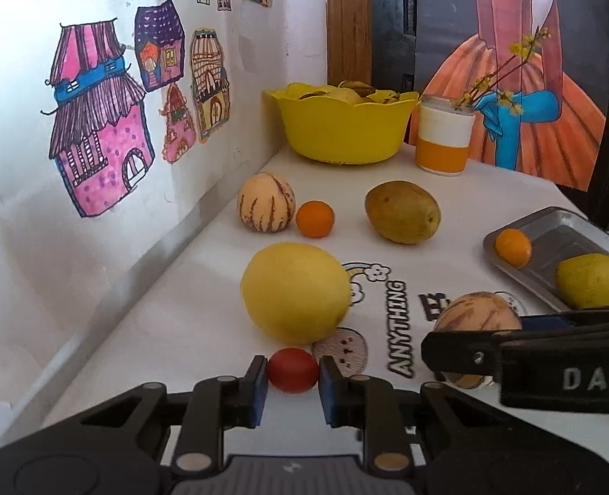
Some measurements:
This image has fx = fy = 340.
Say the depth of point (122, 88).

approximately 0.164 m

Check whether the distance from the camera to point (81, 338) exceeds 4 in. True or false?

true

